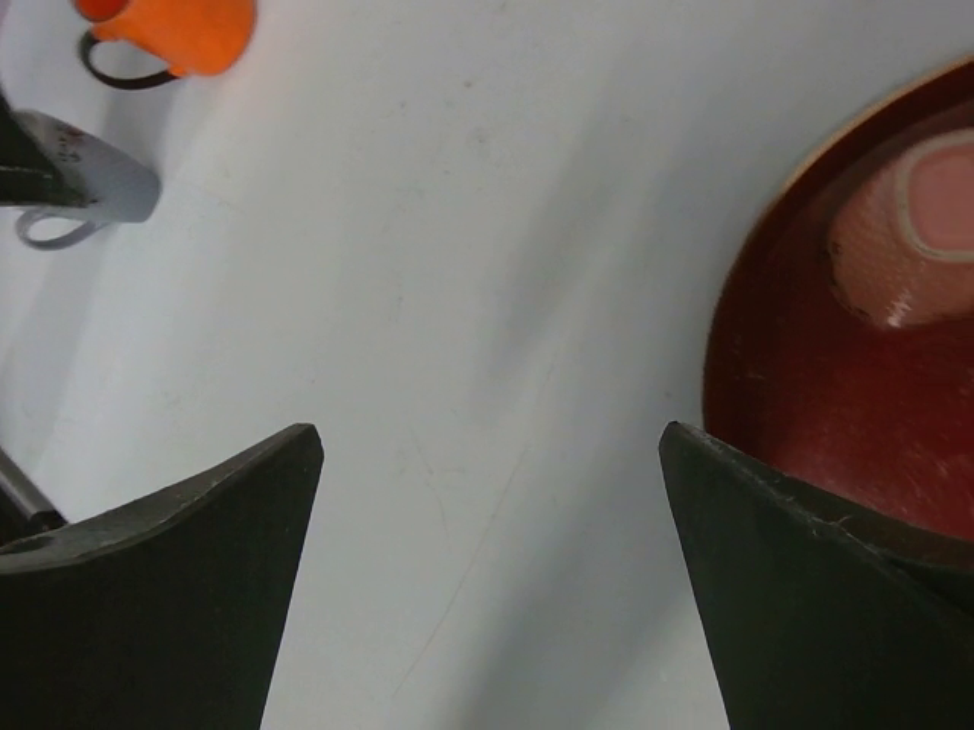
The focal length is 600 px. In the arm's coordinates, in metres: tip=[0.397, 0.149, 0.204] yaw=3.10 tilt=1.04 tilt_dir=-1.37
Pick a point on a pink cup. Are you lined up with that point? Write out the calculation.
Pink cup: at (901, 239)
Going straight down, the gripper lands at: (627, 433)
Offset right in the picture ≈ 0.110 m
Offset up in the picture ≈ 0.065 m
Picture right, in the arm's axes = (cos(yaw), sin(yaw)) = (cos(3.10), sin(3.10)) = (-0.999, 0.042)
Picture up, in the arm's axes = (-sin(yaw), cos(yaw)) = (-0.042, -0.999)
Move = offset right × picture right + offset up × picture up = 0.110 × (-0.999, 0.042) + 0.065 × (-0.042, -0.999) = (-0.113, -0.060) m
New position = tip + move = (0.397, 0.149) + (-0.113, -0.060) = (0.284, 0.089) m
Length of the move = √((-0.113)² + (-0.060)²) = 0.128 m
Lined up (within 0.02 m)? 0.128 ≥ 0.02, so no
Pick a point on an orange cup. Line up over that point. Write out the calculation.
Orange cup: at (201, 37)
Going straight down, the gripper lands at: (627, 433)
Offset right in the picture ≈ -0.279 m
Offset up in the picture ≈ 0.278 m
Picture right, in the arm's axes = (cos(yaw), sin(yaw)) = (cos(3.10), sin(3.10)) = (-0.999, 0.042)
Picture up, in the arm's axes = (-sin(yaw), cos(yaw)) = (-0.042, -0.999)
Move = offset right × picture right + offset up × picture up = -0.279 × (-0.999, 0.042) + 0.278 × (-0.042, -0.999) = (0.267, -0.289) m
New position = tip + move = (0.397, 0.149) + (0.267, -0.289) = (0.664, -0.140) m
Length of the move = √(0.267² + (-0.289)²) = 0.393 m
Already lined up (within 0.02 m)? 0.393 ≥ 0.02, so no
